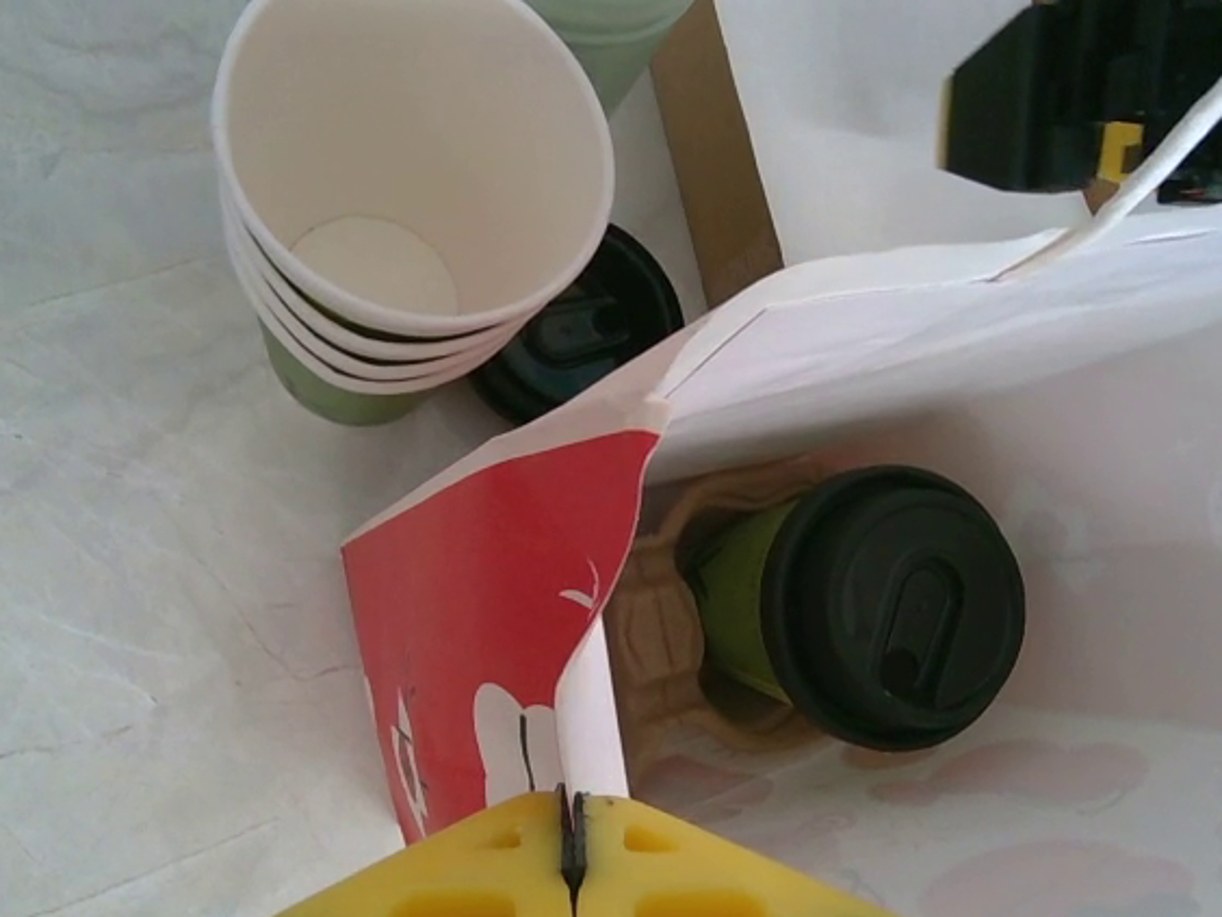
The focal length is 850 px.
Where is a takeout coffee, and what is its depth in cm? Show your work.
Location: (874, 608)
Opposite edges: (836, 475), (888, 750)
Apparent size = √((888 - 836)² + (750 - 475)²) = 280 px
Physical size ≈ 7.5 cm
Depth = focal length × physical size / apparent size = 850 × 7.5 / 280 = 22.8 cm
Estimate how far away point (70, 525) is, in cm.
29.0
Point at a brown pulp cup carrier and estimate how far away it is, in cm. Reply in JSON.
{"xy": [655, 629], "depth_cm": 27.5}
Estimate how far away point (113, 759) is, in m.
0.286
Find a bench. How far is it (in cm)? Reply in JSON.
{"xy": [85, 545], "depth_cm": 29.1}
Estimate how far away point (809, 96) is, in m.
0.371
